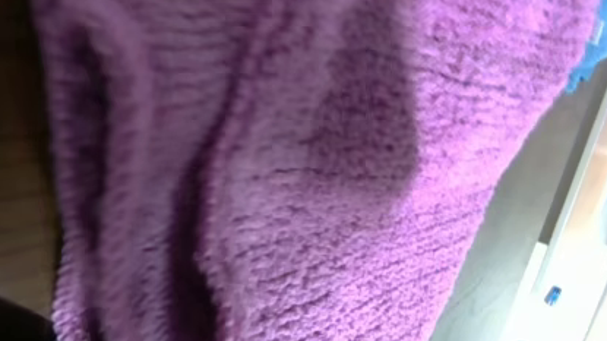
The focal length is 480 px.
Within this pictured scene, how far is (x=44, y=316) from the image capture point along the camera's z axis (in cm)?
8.8

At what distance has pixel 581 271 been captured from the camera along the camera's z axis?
11.110 ft

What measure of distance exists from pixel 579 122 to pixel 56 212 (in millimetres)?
823

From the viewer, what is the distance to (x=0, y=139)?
7.3 cm

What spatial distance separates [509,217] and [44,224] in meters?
0.50

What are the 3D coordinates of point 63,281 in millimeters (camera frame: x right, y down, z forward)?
(-46, 21, 88)

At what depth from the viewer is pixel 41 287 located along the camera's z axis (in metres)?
0.09

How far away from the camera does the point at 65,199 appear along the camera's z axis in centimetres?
8.2

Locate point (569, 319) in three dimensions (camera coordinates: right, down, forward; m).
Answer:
(1.879, 1.061, 3.402)

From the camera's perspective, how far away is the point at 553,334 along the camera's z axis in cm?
344.8

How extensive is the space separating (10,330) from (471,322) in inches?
21.09

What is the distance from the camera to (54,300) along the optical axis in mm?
89

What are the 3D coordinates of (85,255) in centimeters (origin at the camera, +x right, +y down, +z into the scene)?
(-4.1, 1.6, 8.5)

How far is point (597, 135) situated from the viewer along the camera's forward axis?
3.531 ft

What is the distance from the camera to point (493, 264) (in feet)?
1.73

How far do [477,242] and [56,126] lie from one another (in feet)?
1.28
